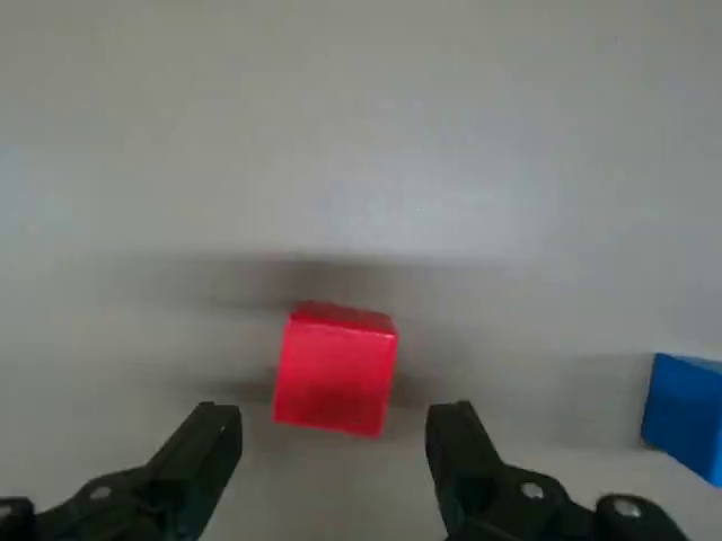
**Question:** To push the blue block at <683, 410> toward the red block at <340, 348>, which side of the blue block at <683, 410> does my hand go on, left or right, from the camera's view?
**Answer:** right

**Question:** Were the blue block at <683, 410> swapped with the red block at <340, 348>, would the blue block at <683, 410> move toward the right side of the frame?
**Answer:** no

